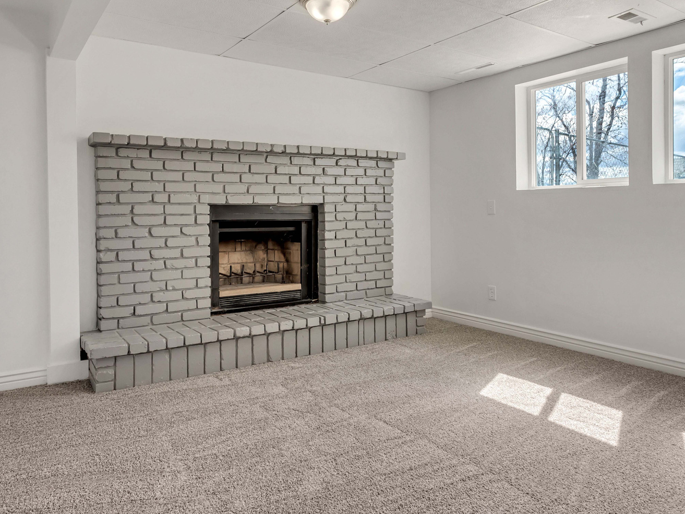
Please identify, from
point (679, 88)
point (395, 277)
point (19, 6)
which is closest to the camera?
point (19, 6)

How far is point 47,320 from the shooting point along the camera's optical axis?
10.3 feet

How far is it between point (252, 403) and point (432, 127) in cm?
330

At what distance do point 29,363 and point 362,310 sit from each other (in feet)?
7.45

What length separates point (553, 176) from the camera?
425cm

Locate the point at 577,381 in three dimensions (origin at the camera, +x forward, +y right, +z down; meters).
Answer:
(3.27, 1.41, 0.74)

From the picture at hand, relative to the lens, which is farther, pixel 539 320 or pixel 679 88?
pixel 539 320

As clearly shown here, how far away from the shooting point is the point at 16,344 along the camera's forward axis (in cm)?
305

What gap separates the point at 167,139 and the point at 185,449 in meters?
1.94

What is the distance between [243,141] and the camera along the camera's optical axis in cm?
384

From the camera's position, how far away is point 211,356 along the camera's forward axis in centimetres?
334

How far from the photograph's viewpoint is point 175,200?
3.48 m

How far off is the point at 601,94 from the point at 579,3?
116 centimetres

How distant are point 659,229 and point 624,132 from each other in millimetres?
745

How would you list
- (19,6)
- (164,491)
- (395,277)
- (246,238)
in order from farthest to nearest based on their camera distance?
(395,277) > (246,238) > (19,6) > (164,491)

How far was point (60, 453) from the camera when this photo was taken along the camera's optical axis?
224 centimetres

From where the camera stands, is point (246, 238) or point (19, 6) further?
point (246, 238)

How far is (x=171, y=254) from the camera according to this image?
3.50 meters

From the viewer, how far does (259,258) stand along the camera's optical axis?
4.22 m

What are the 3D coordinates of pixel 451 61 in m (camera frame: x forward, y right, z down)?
(3.97, 0.84, -1.53)

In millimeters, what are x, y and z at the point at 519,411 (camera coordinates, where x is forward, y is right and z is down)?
(2779, 904, 788)

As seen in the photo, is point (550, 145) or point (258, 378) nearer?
point (258, 378)

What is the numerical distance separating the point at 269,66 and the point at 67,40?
5.31ft
